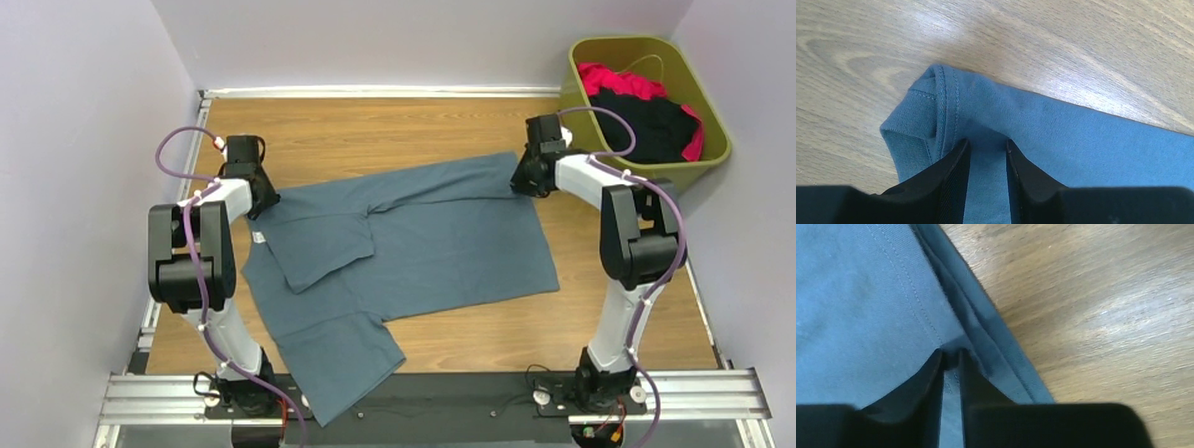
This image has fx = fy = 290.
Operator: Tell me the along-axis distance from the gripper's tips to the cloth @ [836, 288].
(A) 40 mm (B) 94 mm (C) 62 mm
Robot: (A)
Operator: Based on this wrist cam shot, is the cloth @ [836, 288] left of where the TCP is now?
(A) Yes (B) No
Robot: (A)
